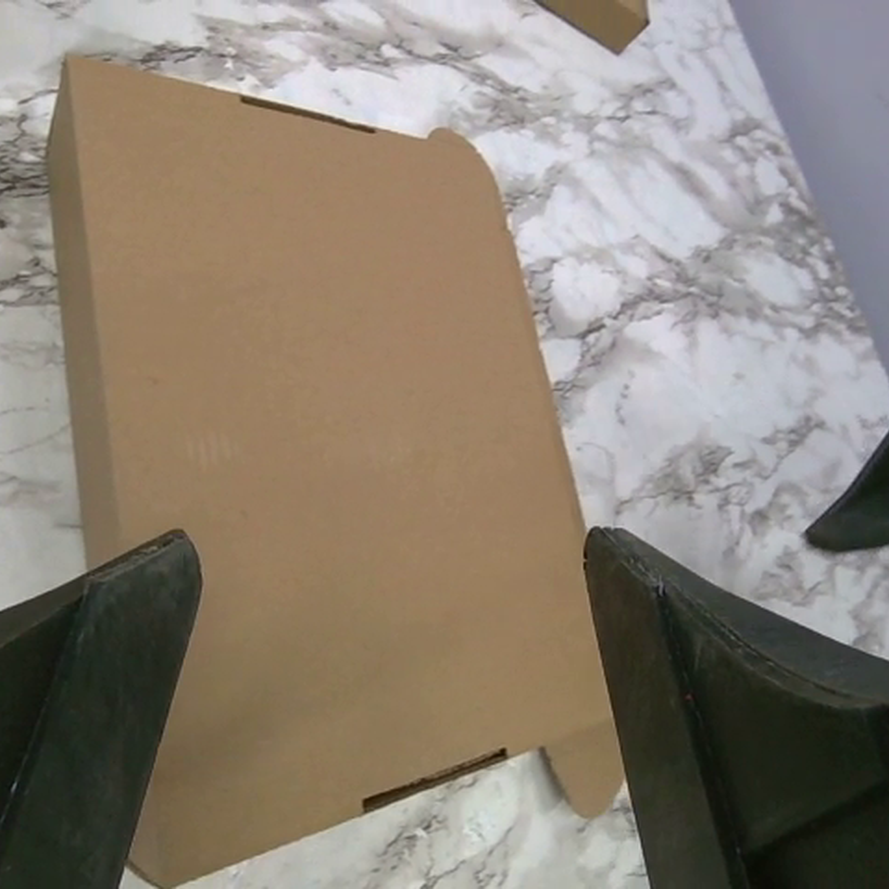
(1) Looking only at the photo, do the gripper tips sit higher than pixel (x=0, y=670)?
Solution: Yes.
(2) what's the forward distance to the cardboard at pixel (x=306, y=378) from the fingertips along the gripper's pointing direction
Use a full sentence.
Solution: Along the gripper's pointing direction, the cardboard at pixel (x=306, y=378) lies ahead of the fingertips by 4.0 inches.
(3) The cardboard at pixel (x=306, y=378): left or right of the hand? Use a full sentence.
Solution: To reach the cardboard at pixel (x=306, y=378), the hand has to go left.
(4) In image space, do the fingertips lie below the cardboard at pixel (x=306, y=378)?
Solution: Yes.
